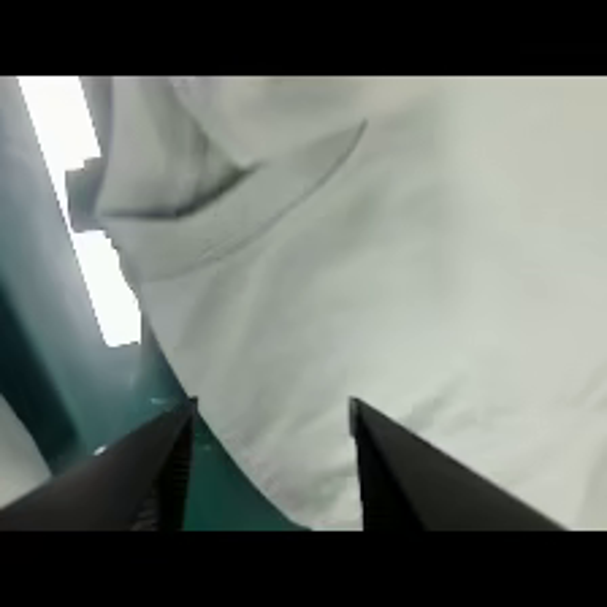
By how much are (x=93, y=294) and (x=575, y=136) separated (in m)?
0.205

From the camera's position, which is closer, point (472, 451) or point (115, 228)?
point (115, 228)

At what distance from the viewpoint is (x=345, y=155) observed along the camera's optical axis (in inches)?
9.60

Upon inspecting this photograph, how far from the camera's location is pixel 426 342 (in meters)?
0.295

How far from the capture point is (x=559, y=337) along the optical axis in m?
0.316

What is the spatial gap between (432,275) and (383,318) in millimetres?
28

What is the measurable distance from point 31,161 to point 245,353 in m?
0.112

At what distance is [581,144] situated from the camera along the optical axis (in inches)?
10.60

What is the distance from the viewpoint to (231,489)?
30.9 cm

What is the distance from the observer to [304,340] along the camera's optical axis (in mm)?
281

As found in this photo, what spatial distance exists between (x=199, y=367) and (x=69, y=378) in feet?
0.175

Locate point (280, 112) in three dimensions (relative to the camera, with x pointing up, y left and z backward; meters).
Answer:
(0.072, 0.001, -0.234)

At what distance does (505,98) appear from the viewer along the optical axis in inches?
9.99

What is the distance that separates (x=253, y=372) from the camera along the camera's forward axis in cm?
28.2

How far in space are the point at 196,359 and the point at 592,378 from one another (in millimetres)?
208

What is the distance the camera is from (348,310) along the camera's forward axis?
28.0cm

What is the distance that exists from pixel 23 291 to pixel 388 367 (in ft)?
0.519

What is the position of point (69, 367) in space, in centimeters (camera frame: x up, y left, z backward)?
(-2.2, 8.8, -26.7)

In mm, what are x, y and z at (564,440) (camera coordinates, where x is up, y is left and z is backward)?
(-69, -154, -354)
